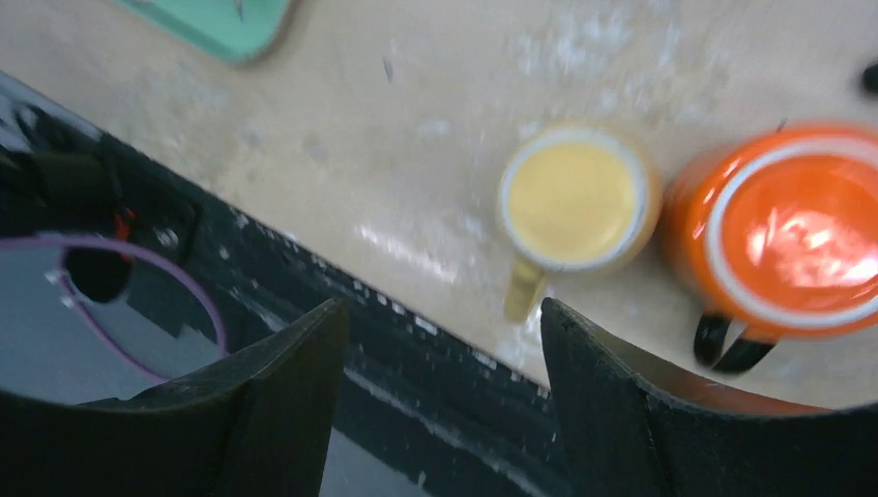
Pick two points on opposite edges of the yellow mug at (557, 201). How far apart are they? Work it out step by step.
Physical size ≈ 5.9 cm
Edge pixels: (525, 143), (598, 273)
Apparent size = √((598 − 525)² + (273 − 143)²) = 149 px
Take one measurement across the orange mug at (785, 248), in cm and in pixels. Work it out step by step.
Physical size ≈ 7.9 cm
Edge pixels: (754, 139), (811, 337)
Apparent size = √((811 − 754)² + (337 − 139)²) = 206 px
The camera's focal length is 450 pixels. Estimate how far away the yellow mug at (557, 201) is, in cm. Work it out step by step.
Depth = focal length × physical size / apparent size = 450 × 5.9 / 149 = 17.8 cm
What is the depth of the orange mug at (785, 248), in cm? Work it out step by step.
Depth = focal length × physical size / apparent size = 450 × 7.9 / 206 = 17.3 cm
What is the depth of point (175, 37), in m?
0.35
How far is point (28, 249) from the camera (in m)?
0.44
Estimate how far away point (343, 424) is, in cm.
33.7
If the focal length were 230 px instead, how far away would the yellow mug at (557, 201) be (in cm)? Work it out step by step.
Depth = focal length × physical size / apparent size = 230 × 5.9 / 149 = 9.1 cm
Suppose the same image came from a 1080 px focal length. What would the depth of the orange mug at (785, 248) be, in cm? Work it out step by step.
Depth = focal length × physical size / apparent size = 1080 × 7.9 / 206 = 41.4 cm
